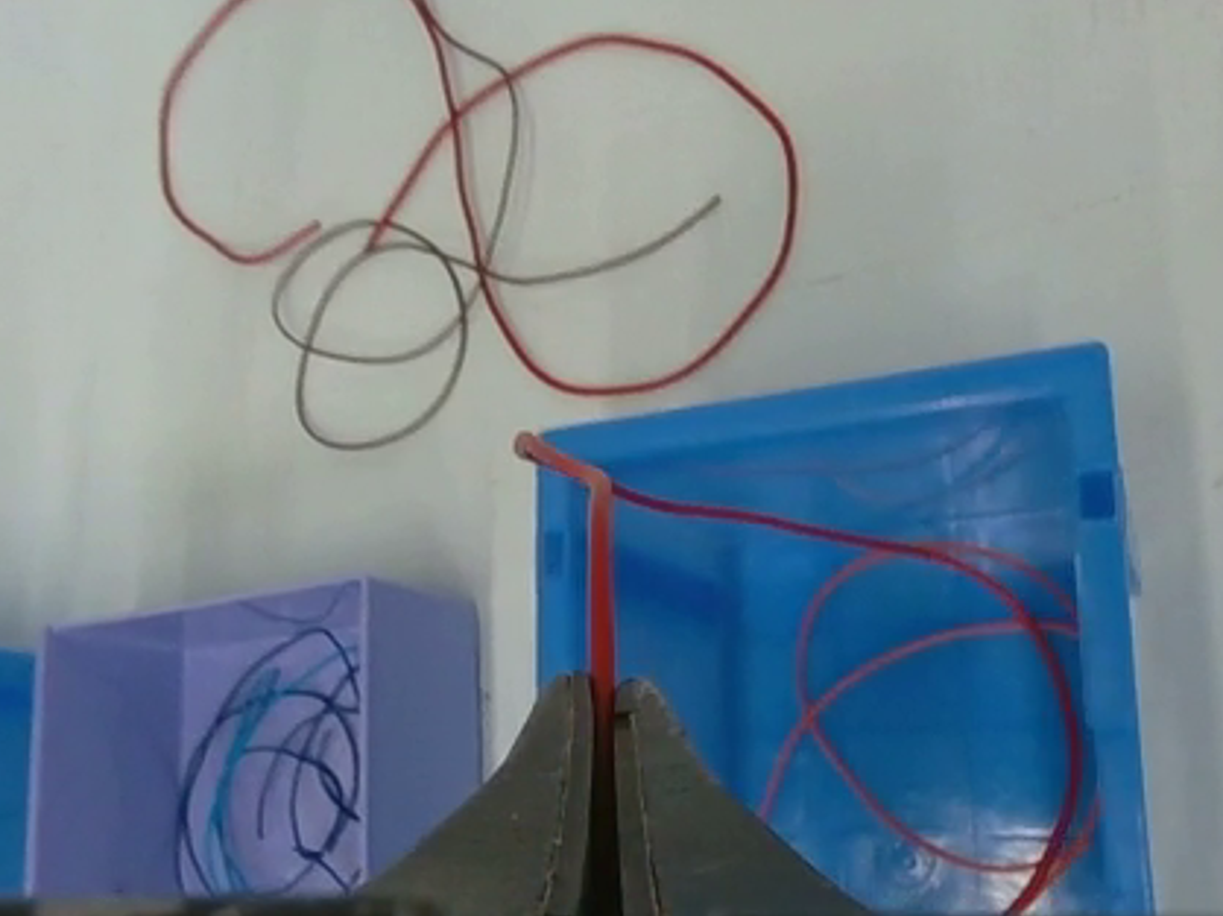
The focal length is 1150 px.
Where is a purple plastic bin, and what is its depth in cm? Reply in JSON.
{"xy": [261, 744], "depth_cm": 49.2}
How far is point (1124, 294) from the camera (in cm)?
36.7
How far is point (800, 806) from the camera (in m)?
0.385
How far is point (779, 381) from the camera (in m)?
0.417
